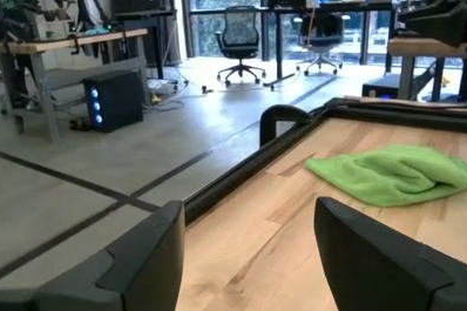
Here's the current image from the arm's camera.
**Question:** Given the gripper's current pointing direction, how far ahead of the fingertips is the green cloth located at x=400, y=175, in millimeters?
**Answer:** About 326 mm.

**Question:** Sideways, where's the green cloth compared to the fingertips, in millimeters?
**Answer:** Right: 217 mm.

